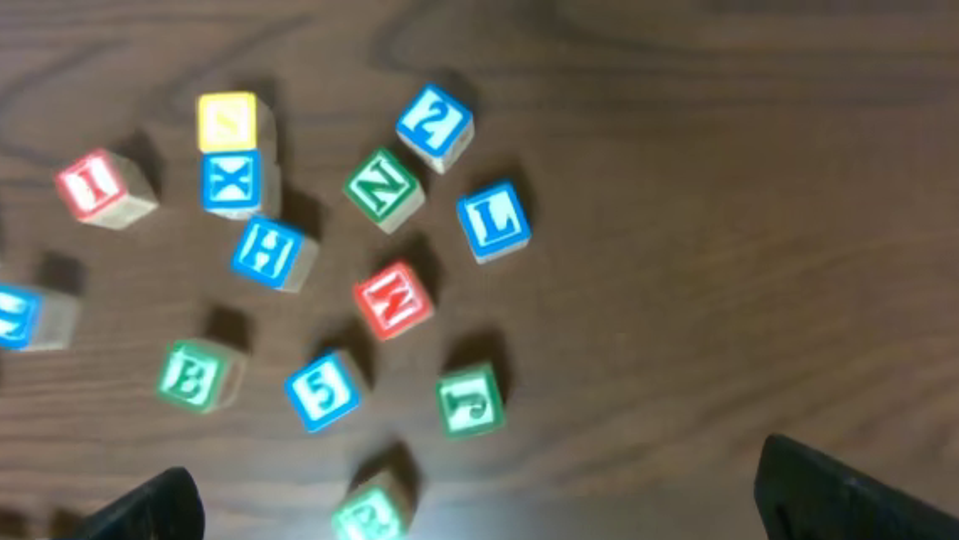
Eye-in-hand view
The gripper is over the blue block at <12, 305> and must go to the blue-lettered cube at <273, 259>. Which way across the image should it move, left or right? Format: JSON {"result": "right"}
If I widen the canvas only on the side where the blue block at <12, 305> lies relative to the gripper, do I extend the left or right edge? Format: JSON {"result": "left"}
Is a rightward sweep from the image centre the one that risks meeting the blue-lettered cube at <273, 259>? Format: JSON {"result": "no"}
